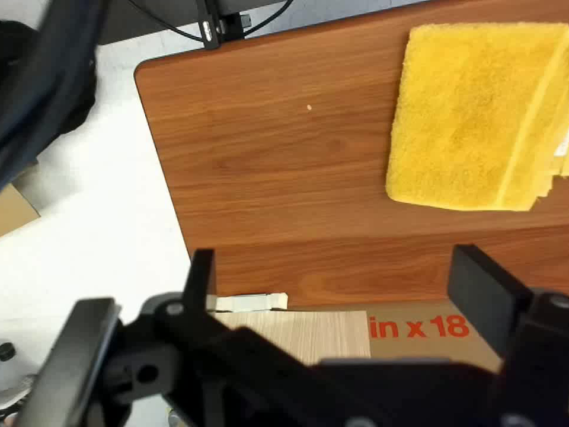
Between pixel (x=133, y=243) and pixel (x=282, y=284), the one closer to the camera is pixel (x=282, y=284).
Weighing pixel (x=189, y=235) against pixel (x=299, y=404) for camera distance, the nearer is pixel (x=299, y=404).
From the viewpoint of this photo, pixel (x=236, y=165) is 52.2 cm away.
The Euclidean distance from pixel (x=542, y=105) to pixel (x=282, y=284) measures 36.1 cm.
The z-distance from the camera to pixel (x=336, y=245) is 55.6 cm.
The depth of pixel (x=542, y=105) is 44.2 cm.
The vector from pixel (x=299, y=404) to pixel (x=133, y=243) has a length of 146.9 cm.
